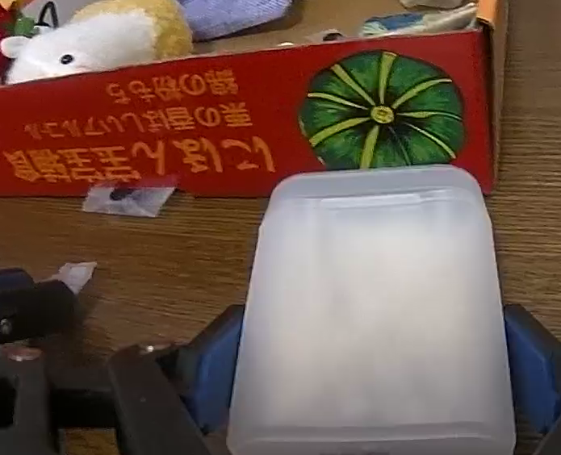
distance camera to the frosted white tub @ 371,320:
119 mm
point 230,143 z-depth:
235 mm
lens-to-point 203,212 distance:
260 mm
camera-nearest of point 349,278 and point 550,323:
Point 349,278
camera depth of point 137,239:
261 mm
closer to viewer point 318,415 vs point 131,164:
Point 318,415
